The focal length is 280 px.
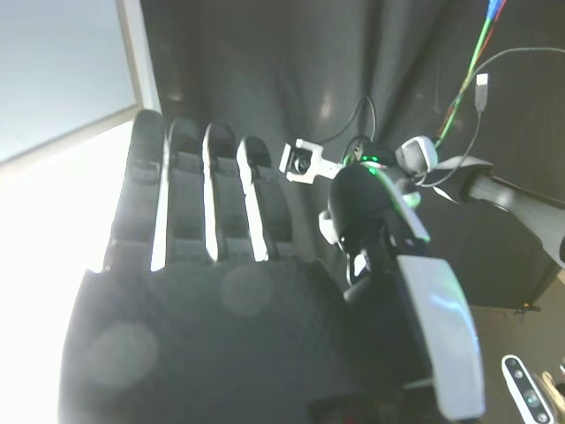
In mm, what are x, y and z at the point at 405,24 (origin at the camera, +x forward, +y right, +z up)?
(644, 290, 485)

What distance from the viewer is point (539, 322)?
1070mm

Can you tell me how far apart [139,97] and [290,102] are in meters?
0.53

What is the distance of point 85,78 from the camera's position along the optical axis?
0.786ft

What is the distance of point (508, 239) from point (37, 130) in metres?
1.21

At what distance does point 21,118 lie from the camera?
0.19 meters

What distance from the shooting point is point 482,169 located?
0.53 metres

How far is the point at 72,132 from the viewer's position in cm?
23.5

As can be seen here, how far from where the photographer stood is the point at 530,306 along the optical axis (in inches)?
42.26

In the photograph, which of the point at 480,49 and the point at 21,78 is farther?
the point at 480,49

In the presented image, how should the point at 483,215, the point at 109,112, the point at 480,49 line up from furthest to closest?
1. the point at 483,215
2. the point at 480,49
3. the point at 109,112

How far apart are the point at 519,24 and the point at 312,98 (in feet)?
1.69

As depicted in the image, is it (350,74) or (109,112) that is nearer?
(109,112)

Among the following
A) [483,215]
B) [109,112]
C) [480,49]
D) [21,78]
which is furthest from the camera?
[483,215]

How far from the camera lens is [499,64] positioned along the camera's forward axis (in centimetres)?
65.9

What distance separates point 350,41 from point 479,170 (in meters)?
0.43

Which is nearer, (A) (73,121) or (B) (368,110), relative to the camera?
(A) (73,121)

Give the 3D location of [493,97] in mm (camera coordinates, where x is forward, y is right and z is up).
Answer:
(699, 543, 338)

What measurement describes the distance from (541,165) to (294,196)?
2.429ft

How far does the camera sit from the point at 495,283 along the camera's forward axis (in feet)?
3.39

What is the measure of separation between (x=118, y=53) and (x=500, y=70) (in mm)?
835

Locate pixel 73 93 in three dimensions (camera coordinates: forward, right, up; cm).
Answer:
(23.0, -18.0, 11.5)

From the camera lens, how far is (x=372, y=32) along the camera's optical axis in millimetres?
662
